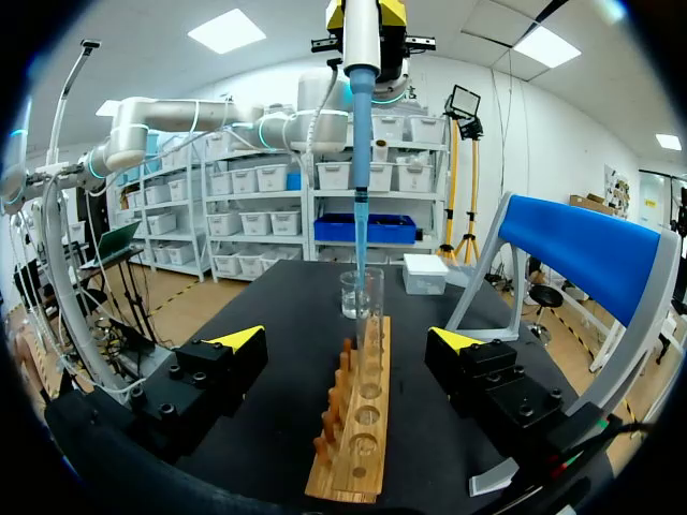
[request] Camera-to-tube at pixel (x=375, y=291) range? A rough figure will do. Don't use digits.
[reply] Fifteen centimetres.
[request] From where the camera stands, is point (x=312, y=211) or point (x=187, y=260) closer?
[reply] Point (x=312, y=211).
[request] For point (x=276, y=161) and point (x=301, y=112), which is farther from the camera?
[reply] Point (x=276, y=161).
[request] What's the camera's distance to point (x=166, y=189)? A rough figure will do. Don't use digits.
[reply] Two hundred seventeen centimetres.
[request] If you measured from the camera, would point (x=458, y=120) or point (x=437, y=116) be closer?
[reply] Point (x=458, y=120).
